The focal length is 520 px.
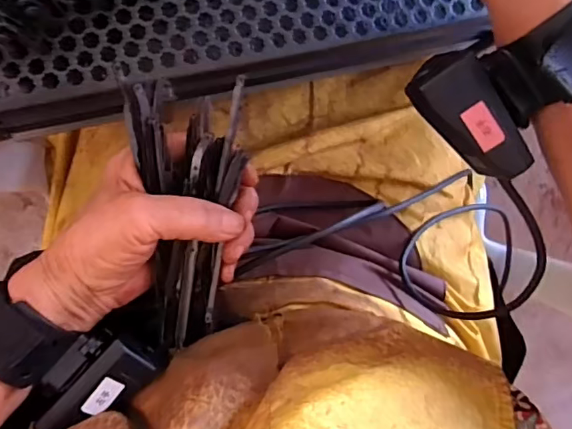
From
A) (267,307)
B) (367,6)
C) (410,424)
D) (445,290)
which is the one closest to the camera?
(410,424)

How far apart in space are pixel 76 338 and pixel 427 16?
0.262 meters

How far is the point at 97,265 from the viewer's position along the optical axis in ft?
0.838

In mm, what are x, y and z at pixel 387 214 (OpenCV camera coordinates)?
(78, 0, 400)

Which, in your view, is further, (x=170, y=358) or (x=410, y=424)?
(x=170, y=358)

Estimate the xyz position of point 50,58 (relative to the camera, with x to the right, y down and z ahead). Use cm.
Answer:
(-11.8, -7.8, 26.1)

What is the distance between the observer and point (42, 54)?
0.852ft

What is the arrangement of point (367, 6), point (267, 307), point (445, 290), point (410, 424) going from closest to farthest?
point (410, 424) < point (367, 6) < point (267, 307) < point (445, 290)

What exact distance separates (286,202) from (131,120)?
0.573 ft

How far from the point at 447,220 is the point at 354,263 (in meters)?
0.102

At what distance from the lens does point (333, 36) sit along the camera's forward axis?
283mm

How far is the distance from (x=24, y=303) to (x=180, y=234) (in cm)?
8.3

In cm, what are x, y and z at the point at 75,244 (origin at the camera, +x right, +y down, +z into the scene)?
(-10.4, 1.5, 25.8)

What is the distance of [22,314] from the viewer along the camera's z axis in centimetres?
25.1

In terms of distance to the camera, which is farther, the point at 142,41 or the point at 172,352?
the point at 172,352

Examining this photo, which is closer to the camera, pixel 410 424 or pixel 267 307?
pixel 410 424

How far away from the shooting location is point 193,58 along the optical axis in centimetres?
27.2

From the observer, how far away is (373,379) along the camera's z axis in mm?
252

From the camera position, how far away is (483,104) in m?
0.248

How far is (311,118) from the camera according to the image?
422 millimetres

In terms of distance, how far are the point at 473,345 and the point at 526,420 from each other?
12.3 cm

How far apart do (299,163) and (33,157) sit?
209 mm

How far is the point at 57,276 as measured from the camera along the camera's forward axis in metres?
0.259
